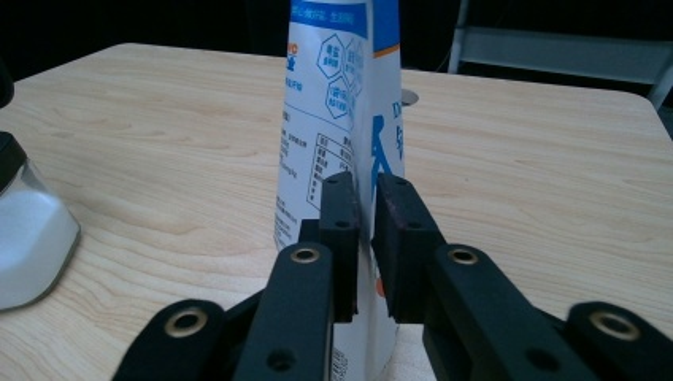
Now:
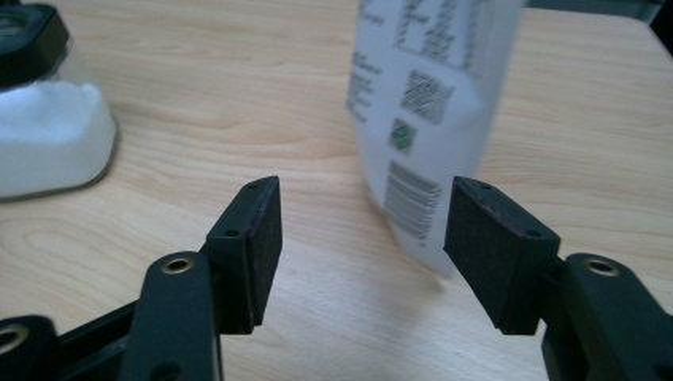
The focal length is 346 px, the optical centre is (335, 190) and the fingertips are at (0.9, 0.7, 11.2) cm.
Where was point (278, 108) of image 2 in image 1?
[239, 210]
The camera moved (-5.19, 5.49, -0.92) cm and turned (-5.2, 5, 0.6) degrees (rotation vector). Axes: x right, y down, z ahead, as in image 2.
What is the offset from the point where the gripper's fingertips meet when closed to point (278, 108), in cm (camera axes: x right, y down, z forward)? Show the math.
Same point in image 1: (239, 210)
Lens distortion: small
Corrected for the turn = (239, 210) rotated by (5.2, -5, -0.6) degrees = (206, 180)
Shift in x = 206 − 278 = -72 px
Pixels from centre = 206 − 335 = -129 px
Depth = (focal length × move right − pixels from centre × move ahead) / shift = (346 × (-5.19) − (-129) × (-0.92)) / (-72) = (-1795.74 − 118.68) / (-72) = -1914.42 / (-72) = 26.6 cm
Right of the camera = (x − centre x) × depth / focal length = (278 − 335) × 26.6 / 346 = -4.4 cm
Down from the camera = (y − centre y) × depth / focal length = (108 − 190) × 26.6 / 346 = -6.3 cm
From the fingertips = (right, down, depth) − fingertips = (-4.4, -6.3, 26.6) − (0.9, 0.7, 11.2) = (-5.3, -7.0, 15.4) cm
Would the fingertips close on that exact spot? no
